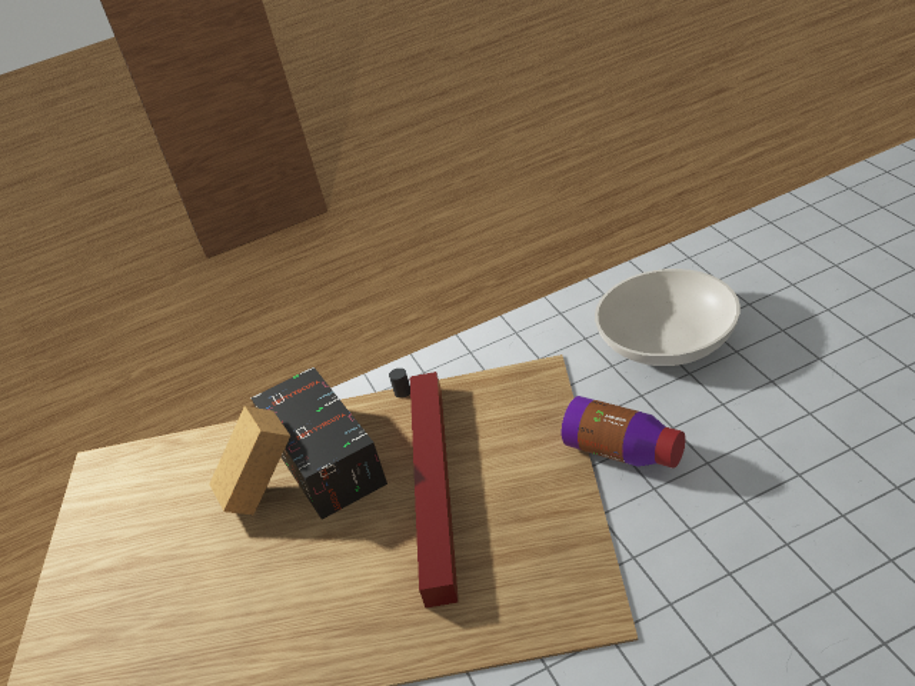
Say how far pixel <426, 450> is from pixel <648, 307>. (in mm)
269

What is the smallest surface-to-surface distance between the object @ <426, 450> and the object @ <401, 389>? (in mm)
4

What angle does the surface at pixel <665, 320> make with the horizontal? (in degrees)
1

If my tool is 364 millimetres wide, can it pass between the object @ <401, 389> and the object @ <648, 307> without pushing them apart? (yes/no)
No

